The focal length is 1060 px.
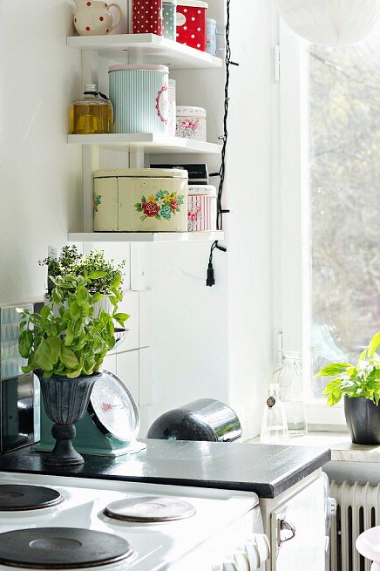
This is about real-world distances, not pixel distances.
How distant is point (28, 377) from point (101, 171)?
1.53 feet

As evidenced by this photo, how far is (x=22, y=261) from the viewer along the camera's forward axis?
2.13m

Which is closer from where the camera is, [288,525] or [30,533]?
[30,533]

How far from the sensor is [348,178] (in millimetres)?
3183

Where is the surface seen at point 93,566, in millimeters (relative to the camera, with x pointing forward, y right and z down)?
(1419, -125, 365)

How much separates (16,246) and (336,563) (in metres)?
1.42

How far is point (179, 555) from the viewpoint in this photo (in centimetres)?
150

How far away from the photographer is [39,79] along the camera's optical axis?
7.12ft

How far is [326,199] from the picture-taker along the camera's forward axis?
126 inches

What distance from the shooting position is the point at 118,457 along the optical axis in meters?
2.08

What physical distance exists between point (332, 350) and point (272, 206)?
47 cm

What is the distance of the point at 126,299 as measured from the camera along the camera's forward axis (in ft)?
8.86

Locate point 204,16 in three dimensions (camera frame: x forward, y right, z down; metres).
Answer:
(2.51, 0.03, -0.64)

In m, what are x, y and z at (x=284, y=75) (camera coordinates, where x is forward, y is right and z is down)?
(3.19, 0.29, -0.64)

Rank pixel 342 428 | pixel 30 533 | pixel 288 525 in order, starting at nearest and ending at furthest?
pixel 30 533 → pixel 288 525 → pixel 342 428

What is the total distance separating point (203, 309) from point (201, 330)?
6cm

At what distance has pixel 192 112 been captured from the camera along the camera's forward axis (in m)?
2.52

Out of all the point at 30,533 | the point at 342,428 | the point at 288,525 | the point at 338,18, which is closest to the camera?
the point at 30,533

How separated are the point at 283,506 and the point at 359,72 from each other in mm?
1633

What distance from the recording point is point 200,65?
8.56 feet

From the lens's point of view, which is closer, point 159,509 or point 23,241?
point 159,509

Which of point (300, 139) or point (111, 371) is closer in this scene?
point (111, 371)

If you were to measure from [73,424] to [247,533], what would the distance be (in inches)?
16.9
